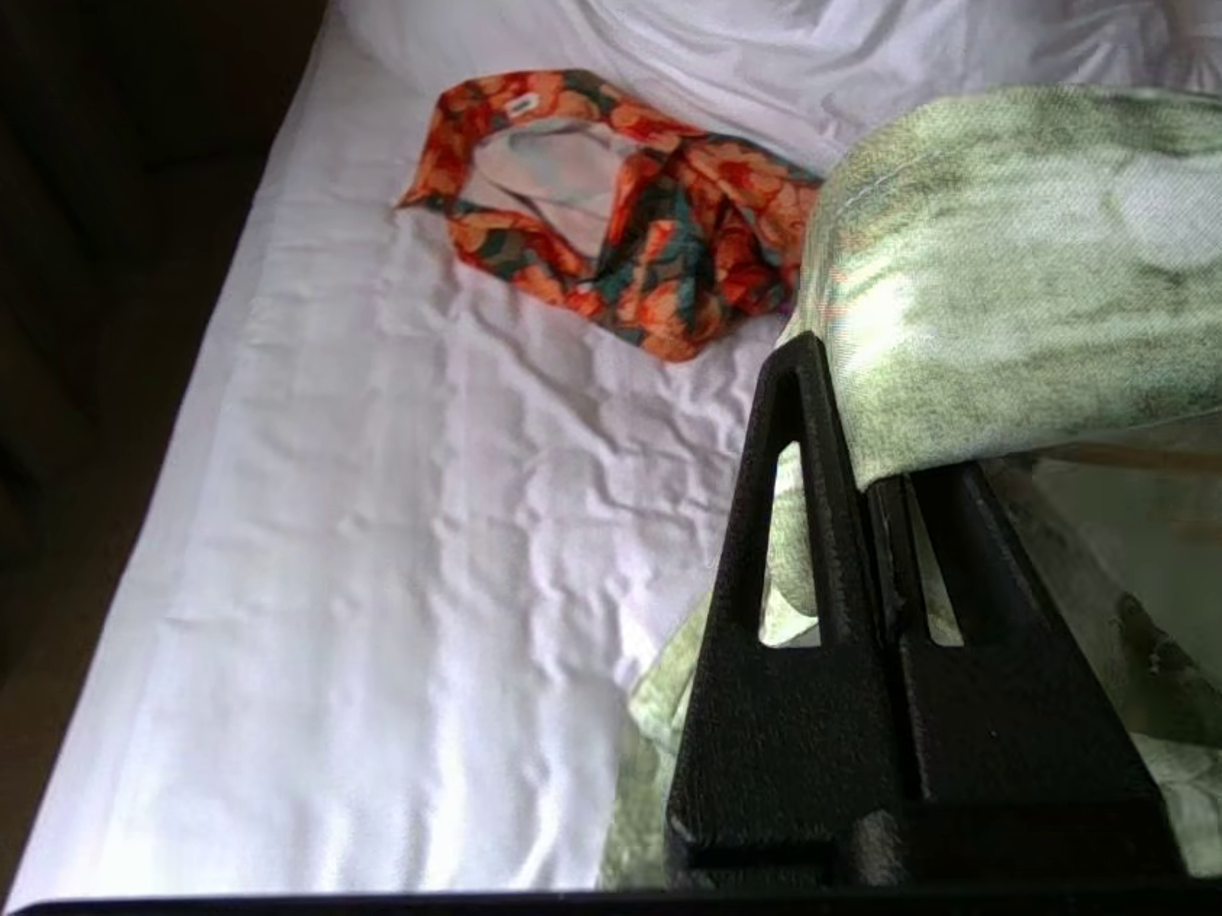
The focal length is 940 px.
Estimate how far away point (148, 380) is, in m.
1.494
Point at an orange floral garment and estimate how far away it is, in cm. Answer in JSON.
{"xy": [692, 268], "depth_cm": 81.3}
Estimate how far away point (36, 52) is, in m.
1.374
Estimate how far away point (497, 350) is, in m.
0.826
